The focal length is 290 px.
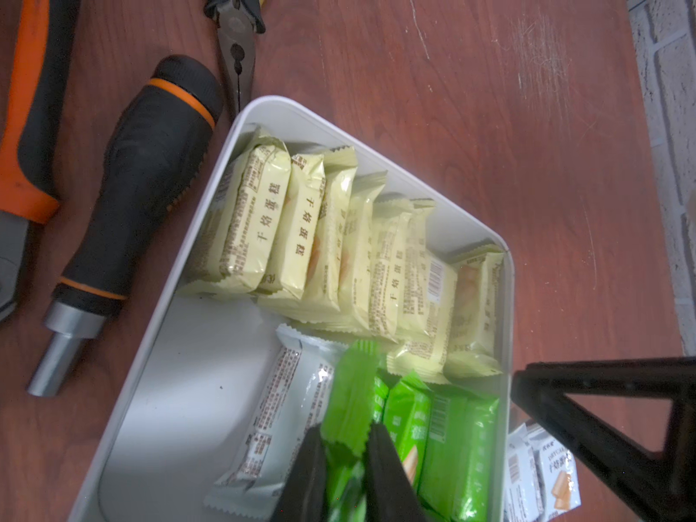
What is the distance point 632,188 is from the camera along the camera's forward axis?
0.439 m

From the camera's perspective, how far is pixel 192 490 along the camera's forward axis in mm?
149

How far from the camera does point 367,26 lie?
235 mm

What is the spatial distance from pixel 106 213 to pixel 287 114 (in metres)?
0.088

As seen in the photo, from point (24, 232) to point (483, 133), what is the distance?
33.3 centimetres

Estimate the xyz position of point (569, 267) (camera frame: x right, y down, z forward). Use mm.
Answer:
(257, 7, 338)

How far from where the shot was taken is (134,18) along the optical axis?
0.160 m

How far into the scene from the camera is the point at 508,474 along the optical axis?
0.775 ft

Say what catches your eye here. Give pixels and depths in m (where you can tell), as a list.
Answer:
- bright green wrapped pkt [351, 388]
- white pkt [294, 406]: 0.169 m

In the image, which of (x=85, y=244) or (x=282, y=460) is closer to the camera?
(x=85, y=244)

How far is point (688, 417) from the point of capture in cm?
10.5

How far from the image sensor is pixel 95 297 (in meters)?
0.123

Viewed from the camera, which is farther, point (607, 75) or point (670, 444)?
point (607, 75)

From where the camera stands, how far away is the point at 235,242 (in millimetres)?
120

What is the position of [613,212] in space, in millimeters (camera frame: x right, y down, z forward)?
(366, -62, 402)

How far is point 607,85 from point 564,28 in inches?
4.58

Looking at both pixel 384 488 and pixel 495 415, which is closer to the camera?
pixel 384 488

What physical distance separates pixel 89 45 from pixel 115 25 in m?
0.017
